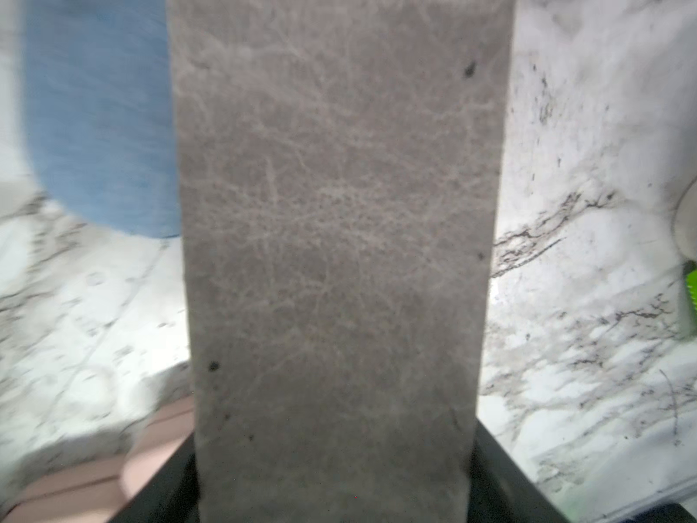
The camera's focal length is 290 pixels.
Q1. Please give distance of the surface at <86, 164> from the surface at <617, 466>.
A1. 32.3 cm.

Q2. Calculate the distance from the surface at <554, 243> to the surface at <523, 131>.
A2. 5.6 cm.

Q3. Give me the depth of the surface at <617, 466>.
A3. 20.3 cm.

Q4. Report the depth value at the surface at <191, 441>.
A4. 6.4 cm.

